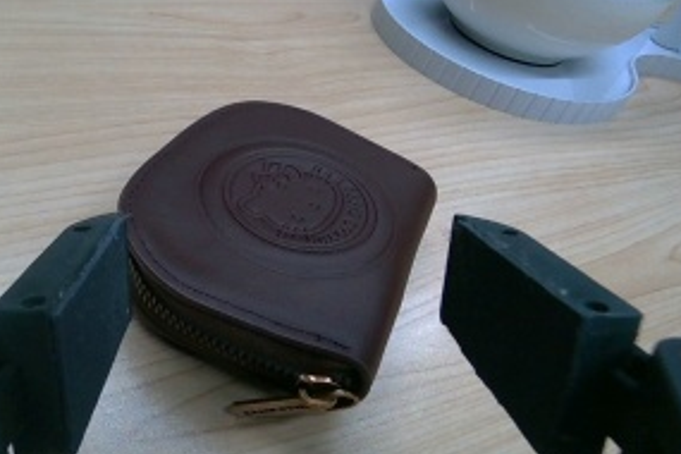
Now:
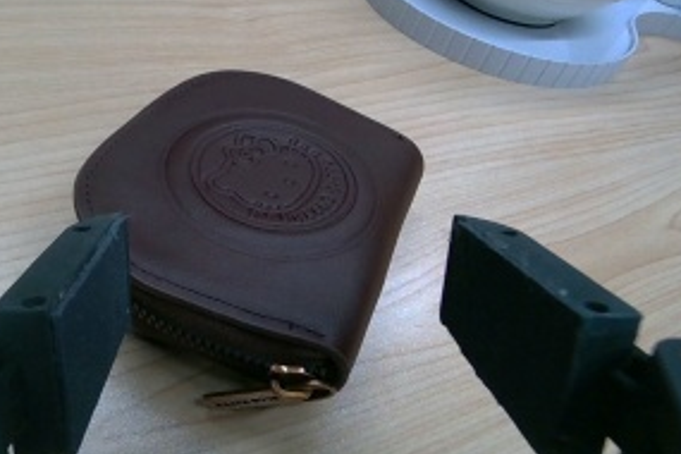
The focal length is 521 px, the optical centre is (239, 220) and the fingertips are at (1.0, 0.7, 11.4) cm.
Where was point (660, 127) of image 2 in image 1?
[660, 164]
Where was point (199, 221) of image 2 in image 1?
[232, 240]
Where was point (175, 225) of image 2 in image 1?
[211, 243]
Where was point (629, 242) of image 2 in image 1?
[631, 272]
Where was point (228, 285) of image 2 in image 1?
[260, 299]
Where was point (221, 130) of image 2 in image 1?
[250, 156]
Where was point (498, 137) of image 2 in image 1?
[505, 169]
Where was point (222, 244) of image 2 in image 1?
[254, 262]
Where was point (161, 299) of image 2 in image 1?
[199, 311]
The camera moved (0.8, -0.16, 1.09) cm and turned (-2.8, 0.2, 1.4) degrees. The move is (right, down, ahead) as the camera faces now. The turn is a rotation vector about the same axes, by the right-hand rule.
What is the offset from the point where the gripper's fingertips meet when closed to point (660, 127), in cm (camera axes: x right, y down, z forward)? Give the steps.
Match in image 1: (660, 164)
Lens distortion: small
Without the rotation = (660, 164) rotated by (2.8, -0.2, -1.4) degrees = (658, 128)
Parallax in x = 658 − 660 = -2 px, too small to triangulate
Estimated depth ≈ 26.9 cm
Right of the camera ≈ 22.0 cm
Down from the camera ≈ -4.8 cm
From the fingertips = (right, down, depth) − fingertips = (22.0, -4.8, 26.9) − (1.0, 0.7, 11.4) = (21.0, -5.5, 15.5) cm
Between the fingers? no
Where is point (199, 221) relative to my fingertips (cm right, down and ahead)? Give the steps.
Match in image 1: (232, 240)
Lens distortion: small
Without the rotation = (232, 240) rotated by (2.8, -0.2, -1.4) degrees = (230, 215)
Parallax in x = 230 − 199 = 31 px
Pixels from centre = 230 − 239 = -9 px
Depth = (focal length × move right − pixels from centre × move ahead) ÷ parallax = (521 × 0.8 − (-9) × 1.09) ÷ 31 = (416.8 − (-9.81)) ÷ 31 = 426.61 ÷ 31 = 13.8 cm
Right of the camera = (x − centre x) × depth ÷ focal length = (199 − 239) × 13.8 ÷ 521 = -1.1 cm
Down from the camera = (y − centre y) × depth ÷ focal length = (221 − 220) × 13.8 ÷ 521 = 0.0 cm
From the fingertips = (right, down, depth) − fingertips = (-1.1, 0.0, 13.8) − (1.0, 0.7, 11.4) = (-2.1, -0.7, 2.4) cm
Between the fingers? no
